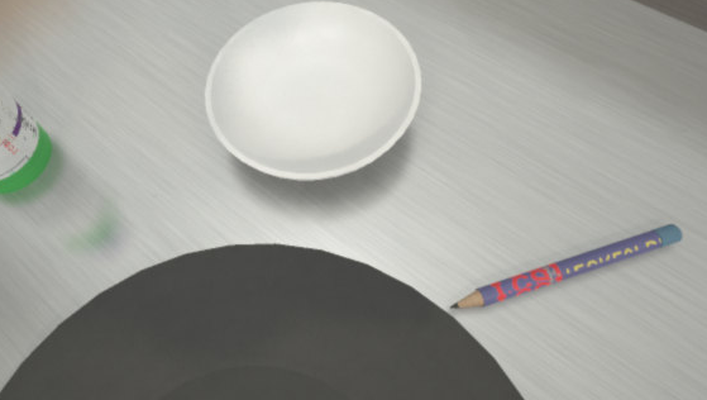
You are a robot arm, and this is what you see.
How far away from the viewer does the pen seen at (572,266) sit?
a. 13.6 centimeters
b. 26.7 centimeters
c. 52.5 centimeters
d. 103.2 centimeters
b.
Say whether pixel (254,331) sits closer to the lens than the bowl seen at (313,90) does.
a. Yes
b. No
a.
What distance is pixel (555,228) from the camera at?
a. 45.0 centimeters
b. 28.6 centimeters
b.
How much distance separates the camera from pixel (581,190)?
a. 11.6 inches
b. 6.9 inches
a.
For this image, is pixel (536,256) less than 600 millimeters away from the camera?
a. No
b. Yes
b.
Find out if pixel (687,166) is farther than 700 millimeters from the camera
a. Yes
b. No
b.
